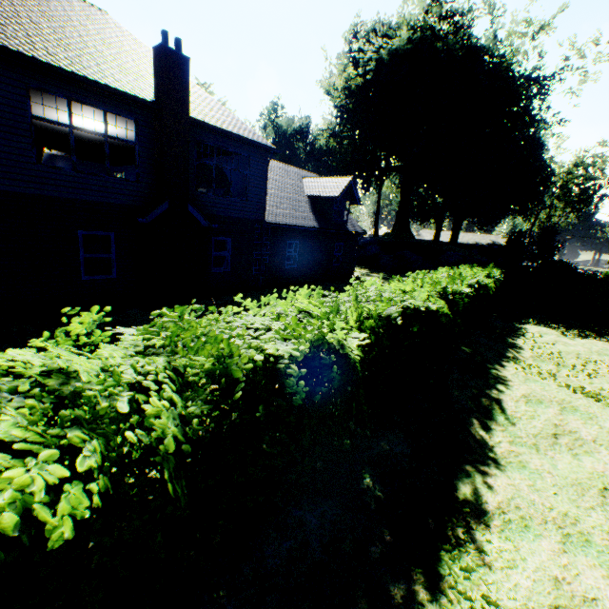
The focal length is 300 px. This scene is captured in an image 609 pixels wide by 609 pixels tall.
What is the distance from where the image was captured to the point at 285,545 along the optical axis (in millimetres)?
3523

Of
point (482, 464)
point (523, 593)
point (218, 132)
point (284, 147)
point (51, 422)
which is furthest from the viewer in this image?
point (284, 147)

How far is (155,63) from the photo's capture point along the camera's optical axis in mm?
10211

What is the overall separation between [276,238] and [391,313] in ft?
39.6

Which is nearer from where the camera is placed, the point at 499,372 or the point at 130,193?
the point at 499,372

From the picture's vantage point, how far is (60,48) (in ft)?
29.5

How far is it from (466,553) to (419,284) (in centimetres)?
547

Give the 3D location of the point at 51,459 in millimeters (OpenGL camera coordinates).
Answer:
(-1378, -844, -1661)

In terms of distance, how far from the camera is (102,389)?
6.98 ft

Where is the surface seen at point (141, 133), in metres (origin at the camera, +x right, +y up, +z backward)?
(-5.63, 5.89, -10.50)

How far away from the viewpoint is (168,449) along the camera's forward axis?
2.13m

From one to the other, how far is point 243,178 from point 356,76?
3713 centimetres

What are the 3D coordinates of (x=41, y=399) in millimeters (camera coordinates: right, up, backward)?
(-1797, -647, -2080)

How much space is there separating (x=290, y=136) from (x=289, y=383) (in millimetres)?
66449

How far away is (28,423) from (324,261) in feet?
63.9

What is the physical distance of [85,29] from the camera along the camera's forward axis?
1073 cm

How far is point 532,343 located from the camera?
37.8 ft

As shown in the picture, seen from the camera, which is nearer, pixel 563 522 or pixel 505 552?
pixel 505 552

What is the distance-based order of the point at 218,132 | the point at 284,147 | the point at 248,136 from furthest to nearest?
the point at 284,147 > the point at 248,136 > the point at 218,132

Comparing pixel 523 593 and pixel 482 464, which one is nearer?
pixel 523 593

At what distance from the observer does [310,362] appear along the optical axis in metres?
3.71

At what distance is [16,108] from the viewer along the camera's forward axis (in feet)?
26.6

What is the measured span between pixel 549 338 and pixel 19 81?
1987 centimetres
